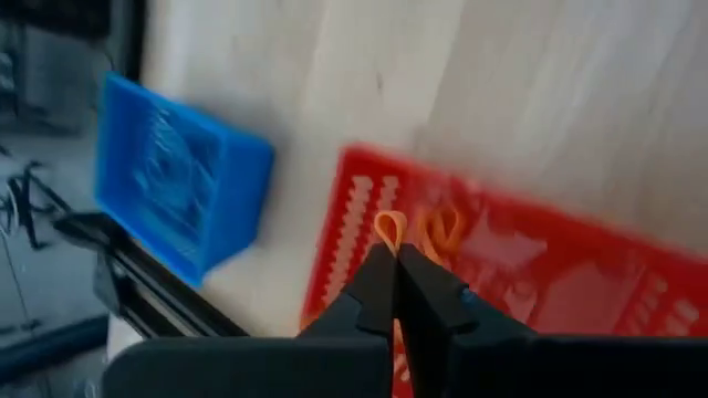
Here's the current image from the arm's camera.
From the viewpoint of this photo, the spot at [599, 189] is 0.169 meters away.
From the viewpoint of this photo, the spot at [549, 170] is 0.179 meters away.
From the viewpoint of this photo, the spot at [56, 107] is 2.439 meters away.
From the viewpoint of this photo, the spot at [40, 150] is 2.812 meters away.
From the viewpoint of this photo, the spot at [570, 152] is 0.174 meters away.
From the viewpoint of this photo, the spot at [633, 200] is 0.162 meters away.
